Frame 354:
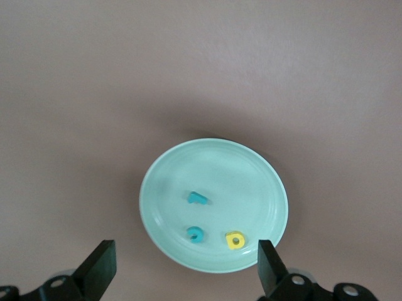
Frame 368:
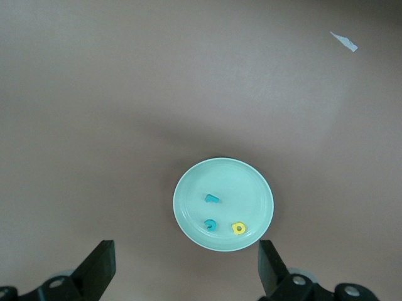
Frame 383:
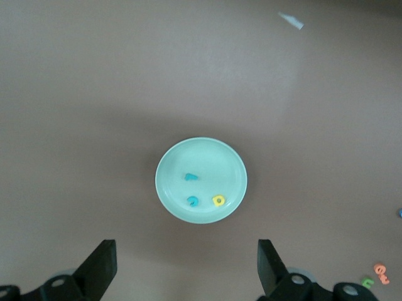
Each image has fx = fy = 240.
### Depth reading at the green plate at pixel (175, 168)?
540 mm.

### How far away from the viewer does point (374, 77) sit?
496 mm.

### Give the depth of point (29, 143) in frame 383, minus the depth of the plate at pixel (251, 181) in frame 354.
204 mm.

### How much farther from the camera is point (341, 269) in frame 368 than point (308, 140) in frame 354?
197 mm.

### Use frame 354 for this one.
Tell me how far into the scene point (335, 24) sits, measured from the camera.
271 mm.

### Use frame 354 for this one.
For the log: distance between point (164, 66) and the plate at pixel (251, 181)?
189 mm.

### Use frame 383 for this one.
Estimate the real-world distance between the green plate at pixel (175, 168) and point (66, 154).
245 mm.

